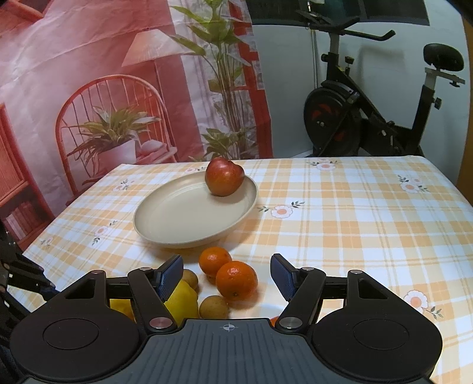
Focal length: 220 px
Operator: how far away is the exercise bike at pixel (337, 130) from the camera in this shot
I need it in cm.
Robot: 113.2 cm
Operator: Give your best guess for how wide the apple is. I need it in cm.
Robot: 6.0 cm
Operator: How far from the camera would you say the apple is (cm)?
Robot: 33.3 cm
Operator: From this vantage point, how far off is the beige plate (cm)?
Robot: 35.0 cm
